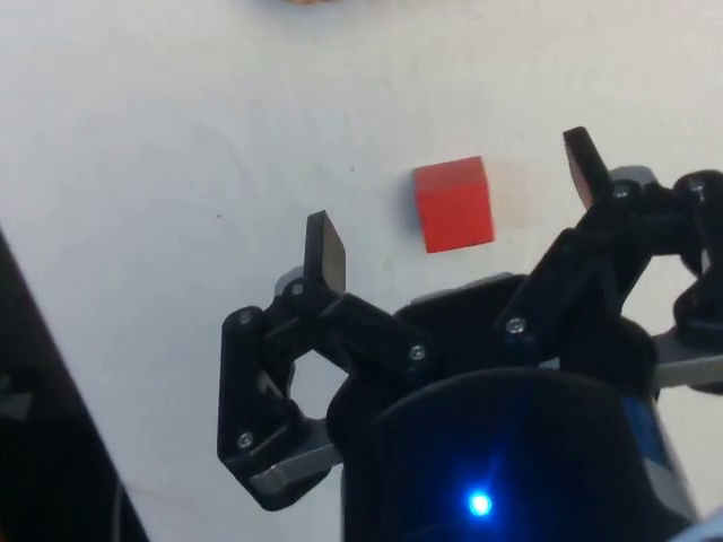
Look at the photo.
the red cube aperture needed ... 1.9 inches
